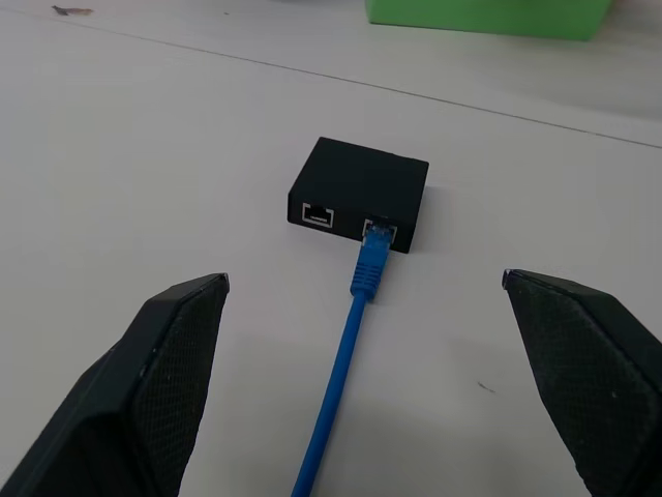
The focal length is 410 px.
What distance separates the spot at [389, 92] from the camera? Roughly is fine.
Answer:
11 in
Which of these is closer to the viewer: the spot at [305, 263] or the spot at [614, 435]?
Answer:
the spot at [614, 435]
Is the spot at [314, 79] at a shallower depth than the spot at [306, 199]?
Answer:
no
Is it more than 6 in from the camera to the spot at [660, 359]?
Answer:
no
